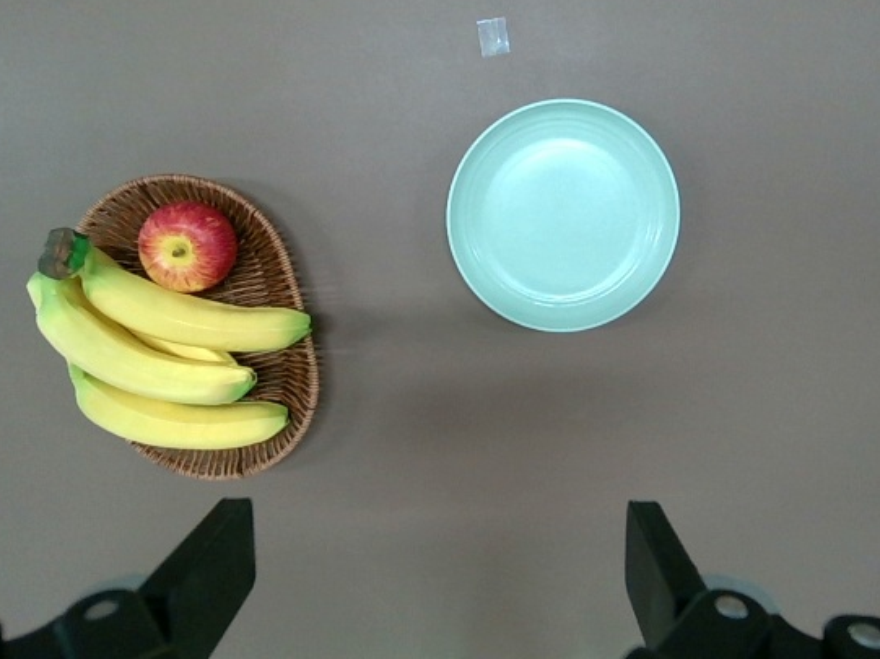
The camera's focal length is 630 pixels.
If a plan requires the red apple to be left of the gripper in the camera view, is that requirement met? Answer in JSON.
Answer:
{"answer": "yes"}
After spinning the image a half circle, would the red apple lie left or right of centre? Answer in JSON.
Answer:
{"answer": "right"}
Suppose a toy car drives from the brown wicker basket at x=261, y=280 straight to the photo's right side. Does it have to cross the middle of the photo? Answer in JSON.
Answer:
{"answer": "yes"}
